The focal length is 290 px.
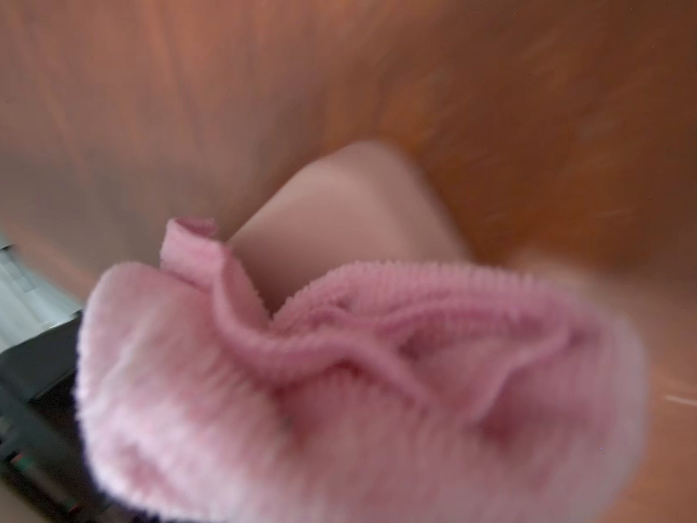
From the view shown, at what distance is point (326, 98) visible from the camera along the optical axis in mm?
85

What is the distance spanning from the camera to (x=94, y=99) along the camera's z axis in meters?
0.137

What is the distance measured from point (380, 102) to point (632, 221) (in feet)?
0.214

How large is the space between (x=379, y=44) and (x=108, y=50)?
116 millimetres

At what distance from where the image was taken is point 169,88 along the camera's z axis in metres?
0.111

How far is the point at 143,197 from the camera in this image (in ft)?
0.527

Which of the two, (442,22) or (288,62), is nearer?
(442,22)

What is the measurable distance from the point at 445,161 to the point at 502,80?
20 mm

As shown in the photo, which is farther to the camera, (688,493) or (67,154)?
(67,154)

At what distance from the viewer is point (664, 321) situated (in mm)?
73

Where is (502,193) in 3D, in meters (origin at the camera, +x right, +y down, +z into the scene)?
(0.040, -0.016, 0.076)

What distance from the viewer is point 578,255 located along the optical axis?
0.245 ft

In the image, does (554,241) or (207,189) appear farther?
(207,189)

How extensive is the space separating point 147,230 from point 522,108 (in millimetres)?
198

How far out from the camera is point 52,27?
12.5 centimetres

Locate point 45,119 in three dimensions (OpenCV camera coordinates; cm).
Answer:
(-17.5, -7.6, 16.8)

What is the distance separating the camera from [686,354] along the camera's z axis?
75 millimetres
